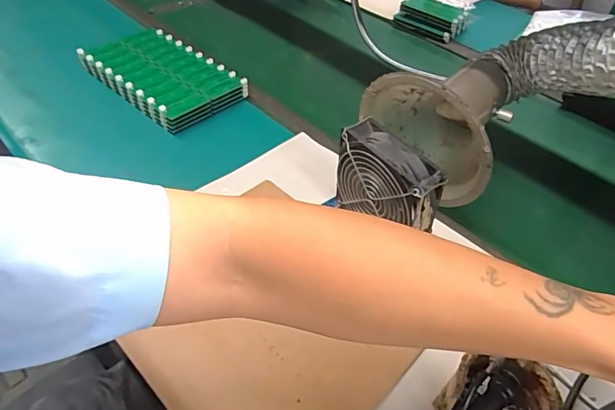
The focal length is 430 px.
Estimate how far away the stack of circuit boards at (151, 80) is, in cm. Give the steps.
Edge pixels: (76, 50), (247, 97)
True size ≈ 28.7 cm
Size in pixels = √((247 - 76)² + (97 - 50)²) = 177 px
Depth = focal length × true size / size in pixels = 430 × 28.7 / 177 = 69.7 cm
